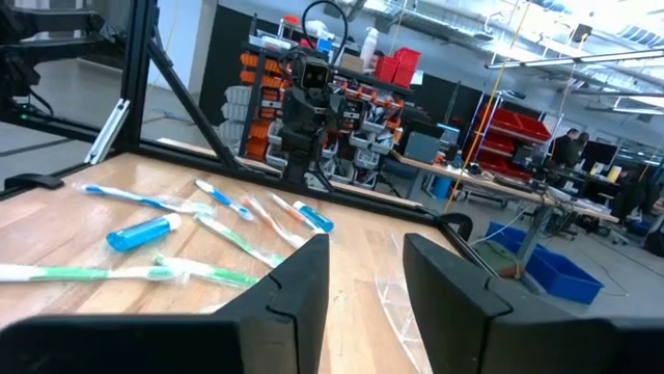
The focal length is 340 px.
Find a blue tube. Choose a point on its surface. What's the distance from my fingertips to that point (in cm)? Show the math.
Where the fingertips would meet: pixel (366, 245), depth ≈ 10.9 cm
Blue tube: pixel (132, 237), depth ≈ 39.7 cm
Ahead = object depth - fingertip depth = 39.7 - 10.9 = 28.8 cm
Right of the fingertips ≈ -25.1 cm
Down from the fingertips ≈ 4.0 cm
Straight-line distance = sqrt(ahead^2 + right^2 + down^2) = sqrt(28.8^2 + (-25.1)^2 + 4.0^2) = 38.4 cm
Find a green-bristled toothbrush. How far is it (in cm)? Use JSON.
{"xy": [215, 274], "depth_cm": 39.4}
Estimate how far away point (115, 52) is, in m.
0.777
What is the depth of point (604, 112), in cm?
492.8
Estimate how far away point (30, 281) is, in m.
0.309
